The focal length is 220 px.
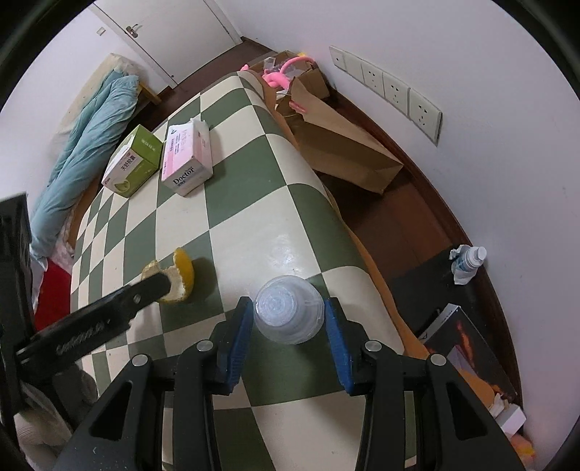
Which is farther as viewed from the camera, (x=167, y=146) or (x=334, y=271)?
(x=167, y=146)

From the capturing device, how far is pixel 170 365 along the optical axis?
69mm

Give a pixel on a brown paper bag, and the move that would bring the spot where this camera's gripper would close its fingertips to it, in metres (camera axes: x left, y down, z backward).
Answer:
[337,145], offset (-0.106, -0.256, -0.320)

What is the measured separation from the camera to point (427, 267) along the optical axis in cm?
47.9

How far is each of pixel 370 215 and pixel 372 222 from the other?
23 mm

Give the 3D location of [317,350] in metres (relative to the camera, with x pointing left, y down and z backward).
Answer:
(-0.017, 0.064, -0.125)

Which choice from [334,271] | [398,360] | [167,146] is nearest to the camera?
[398,360]

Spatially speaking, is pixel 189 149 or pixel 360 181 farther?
pixel 360 181

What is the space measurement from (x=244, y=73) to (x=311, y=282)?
0.420m

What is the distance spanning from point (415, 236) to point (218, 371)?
0.581 m

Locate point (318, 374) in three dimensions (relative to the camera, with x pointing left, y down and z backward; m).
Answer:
(-0.018, 0.078, -0.119)

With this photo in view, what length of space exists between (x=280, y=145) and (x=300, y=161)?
0.025 metres

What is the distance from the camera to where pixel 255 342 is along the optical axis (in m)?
0.141

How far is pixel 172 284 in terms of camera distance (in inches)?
5.79

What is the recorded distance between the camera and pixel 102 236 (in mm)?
304

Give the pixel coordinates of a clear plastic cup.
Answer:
[288,313]

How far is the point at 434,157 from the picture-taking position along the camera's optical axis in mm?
387

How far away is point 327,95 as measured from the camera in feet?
2.287

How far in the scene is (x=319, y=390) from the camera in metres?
0.116
